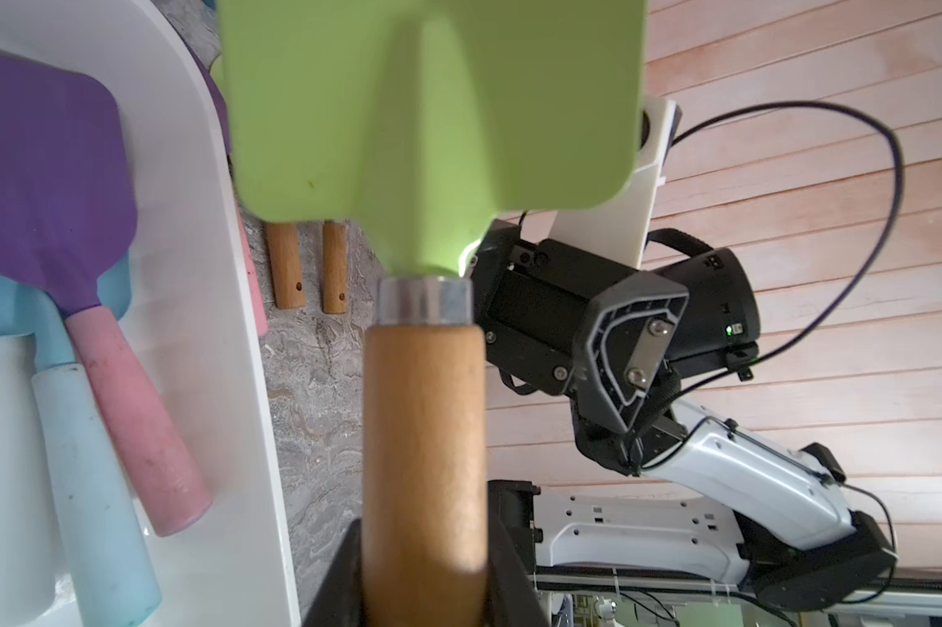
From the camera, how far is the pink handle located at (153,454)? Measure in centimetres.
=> 17.8 cm
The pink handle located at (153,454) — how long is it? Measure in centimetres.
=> 9.8 cm
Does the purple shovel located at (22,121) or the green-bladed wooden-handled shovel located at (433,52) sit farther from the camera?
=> the purple shovel
